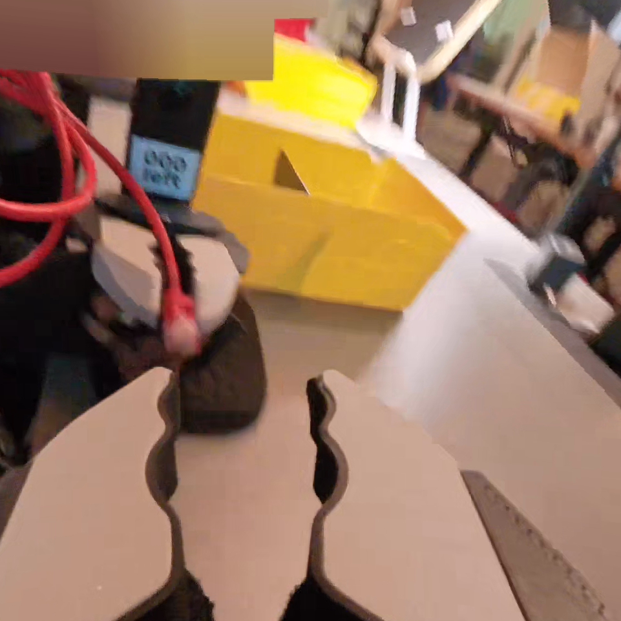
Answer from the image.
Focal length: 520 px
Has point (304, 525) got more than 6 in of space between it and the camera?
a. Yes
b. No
a
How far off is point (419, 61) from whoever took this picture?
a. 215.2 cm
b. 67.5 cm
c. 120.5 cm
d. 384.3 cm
c
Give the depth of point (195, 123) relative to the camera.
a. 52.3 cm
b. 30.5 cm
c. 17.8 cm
b
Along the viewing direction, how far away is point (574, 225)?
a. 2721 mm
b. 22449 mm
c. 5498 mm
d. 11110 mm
a
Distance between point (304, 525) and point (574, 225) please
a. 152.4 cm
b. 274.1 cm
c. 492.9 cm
b
